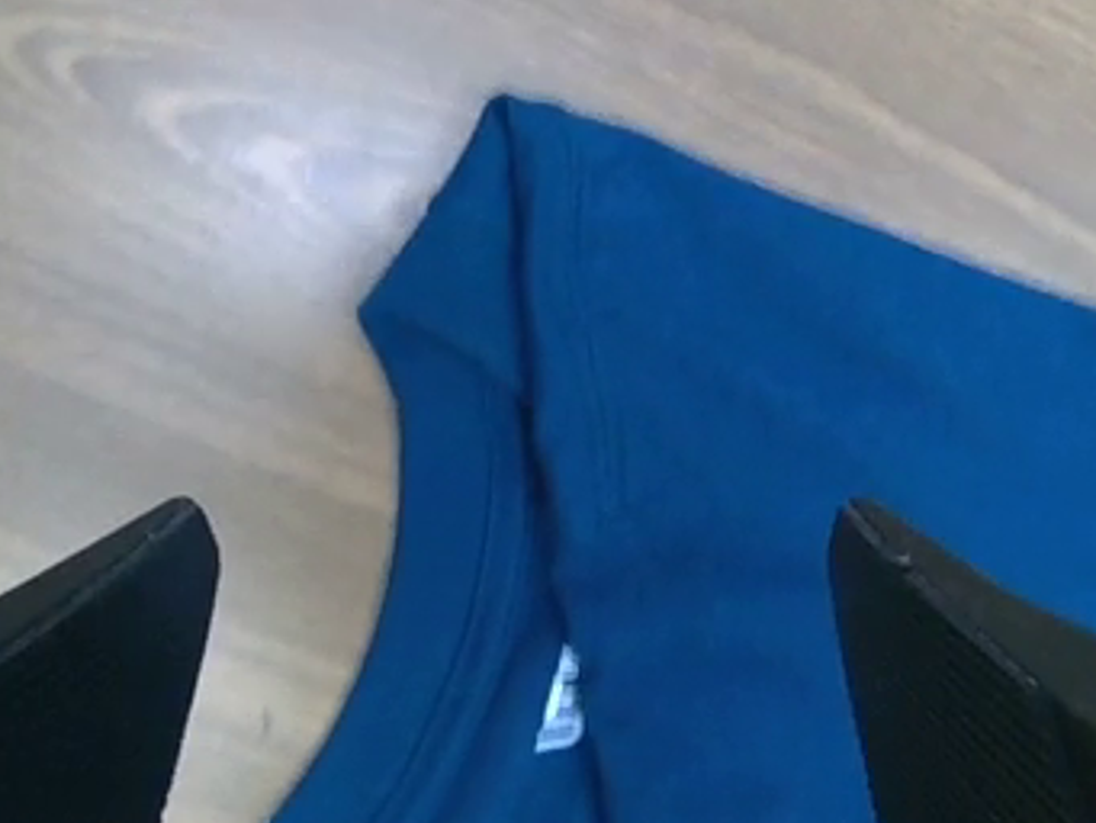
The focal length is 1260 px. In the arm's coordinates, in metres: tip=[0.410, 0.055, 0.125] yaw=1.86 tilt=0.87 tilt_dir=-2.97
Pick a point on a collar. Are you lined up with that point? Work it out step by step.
Collar: pixel (458, 503)
Spot straight below the gripper: (460, 456)
Error right in the image ~ -0.001 m
Error up in the image ~ -0.009 m
Image right, in the arm's axes = (cos(yaw), sin(yaw)) = (cos(1.86), sin(1.86)) = (-0.285, 0.958)
Image up, in the arm's axes = (-sin(yaw), cos(yaw)) = (-0.958, -0.285)
Move = error right * image right + error up * image up = -0.001 * (-0.285, 0.958) + (-0.009) * (-0.958, -0.285) = (0.009, 0.002) m
Target = tip + move = (0.410, 0.055) + (0.009, 0.002) = (0.419, 0.057) m
Length of the move = sqrt(0.009**2 + 0.002**2) = 0.009 m
Lined up (within 0.02 m)? 0.009 < 0.02, so yes
